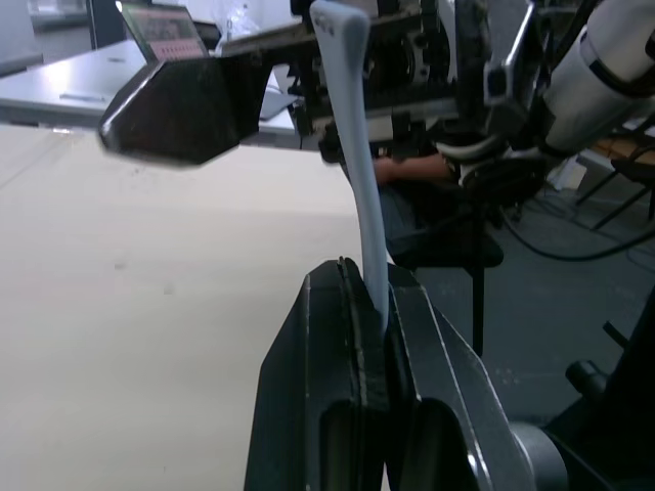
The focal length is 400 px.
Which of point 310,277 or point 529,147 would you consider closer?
point 310,277

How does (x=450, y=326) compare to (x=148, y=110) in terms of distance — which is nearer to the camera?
(x=450, y=326)

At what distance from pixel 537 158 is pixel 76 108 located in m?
0.837

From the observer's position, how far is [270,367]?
2.54 inches

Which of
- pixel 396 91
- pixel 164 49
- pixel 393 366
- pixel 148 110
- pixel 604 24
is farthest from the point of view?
pixel 164 49

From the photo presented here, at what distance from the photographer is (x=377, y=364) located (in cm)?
6.1

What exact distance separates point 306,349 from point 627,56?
27.0 centimetres

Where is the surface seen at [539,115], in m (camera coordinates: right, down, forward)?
(0.146, -0.088, 0.274)

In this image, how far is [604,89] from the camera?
242mm

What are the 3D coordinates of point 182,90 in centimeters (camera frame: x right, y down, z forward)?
(-4.0, -4.3, 11.2)

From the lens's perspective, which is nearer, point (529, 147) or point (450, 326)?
point (450, 326)

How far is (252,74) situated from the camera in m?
0.142

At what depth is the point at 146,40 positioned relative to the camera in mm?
871

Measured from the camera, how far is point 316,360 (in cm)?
6.0

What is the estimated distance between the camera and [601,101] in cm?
24.6

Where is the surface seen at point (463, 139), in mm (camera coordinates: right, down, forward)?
(84, -65, 249)

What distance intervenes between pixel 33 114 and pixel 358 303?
959mm

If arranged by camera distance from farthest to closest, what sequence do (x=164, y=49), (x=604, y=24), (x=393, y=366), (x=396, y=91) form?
1. (x=164, y=49)
2. (x=604, y=24)
3. (x=396, y=91)
4. (x=393, y=366)

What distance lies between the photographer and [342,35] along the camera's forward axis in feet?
0.199

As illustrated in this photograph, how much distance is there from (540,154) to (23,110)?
919 millimetres

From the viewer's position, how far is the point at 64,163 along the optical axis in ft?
1.612

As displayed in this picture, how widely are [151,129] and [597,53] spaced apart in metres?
0.261
